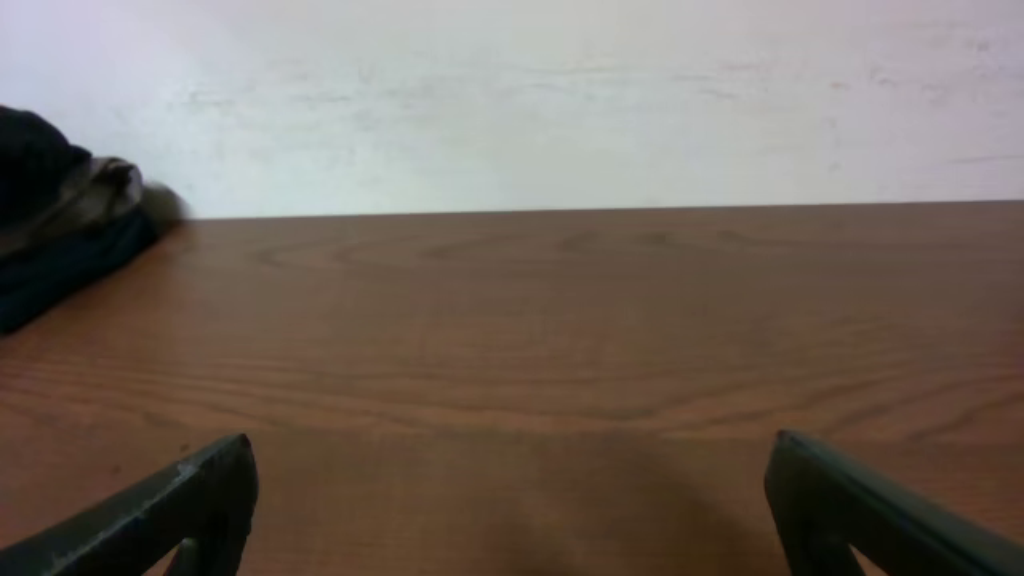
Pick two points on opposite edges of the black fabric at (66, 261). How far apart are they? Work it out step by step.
Physical size ≈ 4.9 cm
Opposite edges: (55, 242), (82, 287)
Size in the image = √((82 − 55)² + (287 − 242)²) = 52 px
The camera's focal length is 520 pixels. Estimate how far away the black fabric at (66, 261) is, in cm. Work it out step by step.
Depth = focal length × physical size / size in the image = 520 × 4.9 / 52 = 49.0 cm
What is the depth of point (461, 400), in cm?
35.4
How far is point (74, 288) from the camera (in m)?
0.51
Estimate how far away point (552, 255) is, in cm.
52.3
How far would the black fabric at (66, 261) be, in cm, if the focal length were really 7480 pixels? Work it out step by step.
Depth = focal length × physical size / size in the image = 7480 × 4.9 / 52 = 704.8 cm
